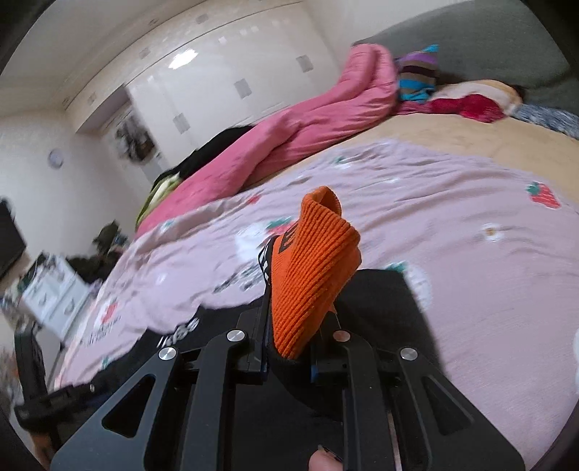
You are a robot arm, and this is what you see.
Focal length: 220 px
How much farther the point at x=118, y=164 is than the point at x=160, y=112 from the camera: 57 cm.
How much farther the point at x=140, y=200 is than the point at x=342, y=194 from the camera: 245 cm.
How much farther the point at x=264, y=106 is than the point at x=463, y=125 from the camera: 171 cm.
The point at x=283, y=340 sits 7 cm from the camera.
As the crow flies, the point at x=160, y=112 to the point at x=463, y=125 is 275 cm.
